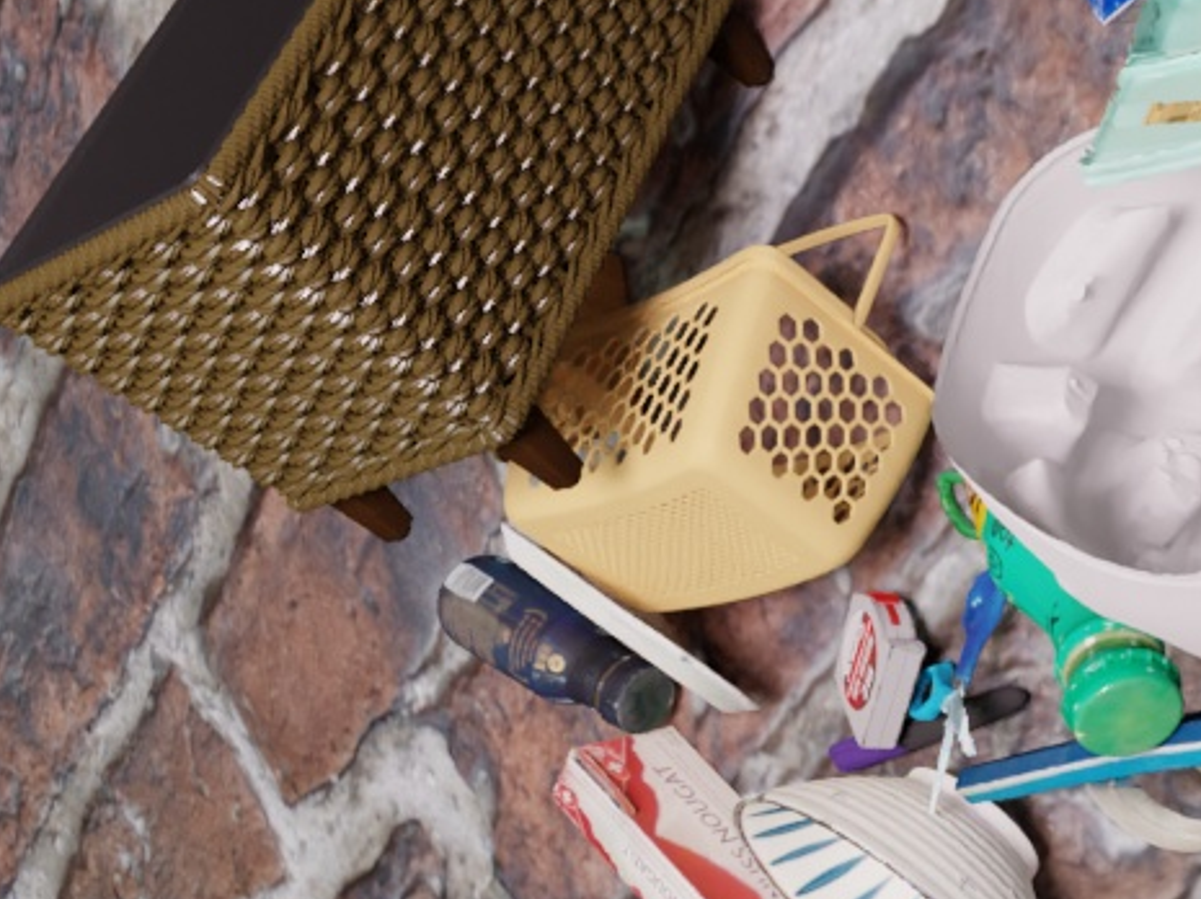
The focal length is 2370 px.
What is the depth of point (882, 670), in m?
1.11
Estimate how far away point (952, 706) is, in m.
1.04
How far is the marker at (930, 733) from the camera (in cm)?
112.0
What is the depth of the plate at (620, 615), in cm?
117.3
